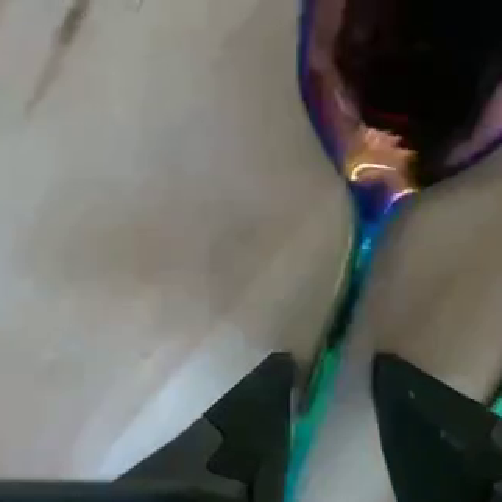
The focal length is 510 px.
Prompt: Is the tool tip left of the bowl at x=440, y=78?
Response: yes

